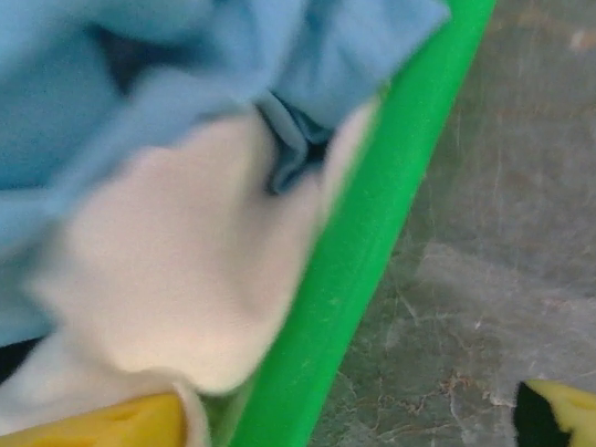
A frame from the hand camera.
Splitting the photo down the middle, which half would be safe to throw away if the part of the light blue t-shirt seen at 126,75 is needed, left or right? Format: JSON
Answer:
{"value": "right"}
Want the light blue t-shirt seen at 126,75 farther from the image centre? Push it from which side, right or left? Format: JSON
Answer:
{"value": "right"}
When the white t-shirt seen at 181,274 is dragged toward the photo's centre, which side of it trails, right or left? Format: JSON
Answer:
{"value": "left"}
